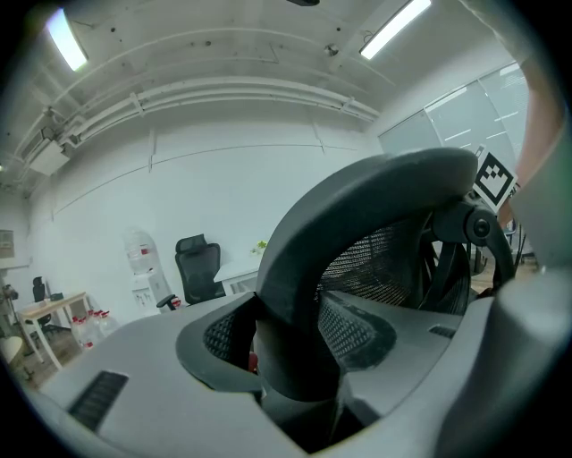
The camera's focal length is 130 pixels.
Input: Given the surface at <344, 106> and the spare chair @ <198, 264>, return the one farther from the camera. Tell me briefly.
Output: The surface at <344, 106>, I'd say.
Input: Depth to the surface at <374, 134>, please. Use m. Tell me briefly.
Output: The surface at <374, 134> sits about 2.49 meters away.
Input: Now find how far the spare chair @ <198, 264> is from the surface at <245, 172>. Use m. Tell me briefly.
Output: Around 1.28 meters, point to point.
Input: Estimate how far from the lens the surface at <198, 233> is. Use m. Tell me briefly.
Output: About 1.46 meters from the camera.
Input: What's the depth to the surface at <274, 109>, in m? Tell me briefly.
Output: 1.98 meters.
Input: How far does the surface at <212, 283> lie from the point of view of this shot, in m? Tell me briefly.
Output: 1.31 meters from the camera.
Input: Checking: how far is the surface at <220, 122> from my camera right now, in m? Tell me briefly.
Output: It's 1.65 meters away.
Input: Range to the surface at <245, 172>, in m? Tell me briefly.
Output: It's roughly 1.71 meters from the lens.
